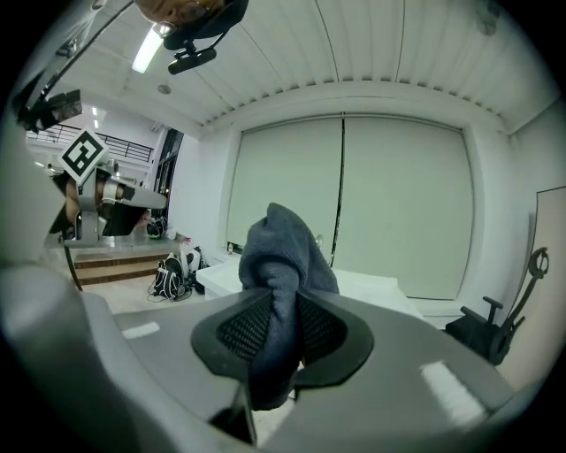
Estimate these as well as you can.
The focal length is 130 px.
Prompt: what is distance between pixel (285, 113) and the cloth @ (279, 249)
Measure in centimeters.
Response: 214.0 cm.

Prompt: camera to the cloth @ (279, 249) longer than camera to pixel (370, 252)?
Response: No.

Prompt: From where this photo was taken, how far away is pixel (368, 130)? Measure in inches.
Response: 48.9 in.

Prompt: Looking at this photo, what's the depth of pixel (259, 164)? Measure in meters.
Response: 1.854 m.

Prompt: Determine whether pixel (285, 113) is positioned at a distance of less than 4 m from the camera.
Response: Yes.

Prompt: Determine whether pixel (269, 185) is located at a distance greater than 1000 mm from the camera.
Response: Yes.

